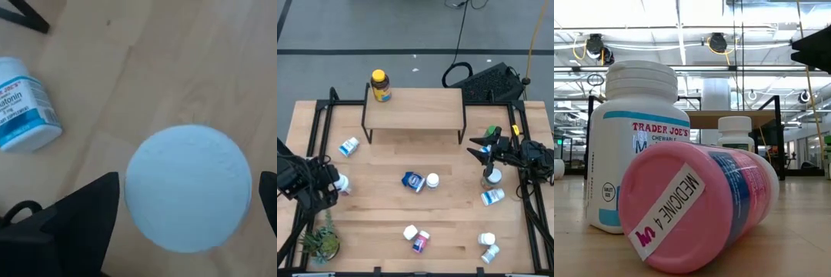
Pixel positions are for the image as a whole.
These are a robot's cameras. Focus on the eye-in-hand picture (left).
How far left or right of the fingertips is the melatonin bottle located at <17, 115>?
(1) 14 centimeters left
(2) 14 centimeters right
(1)
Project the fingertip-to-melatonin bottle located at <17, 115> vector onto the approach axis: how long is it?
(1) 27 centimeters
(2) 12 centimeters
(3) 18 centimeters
(2)
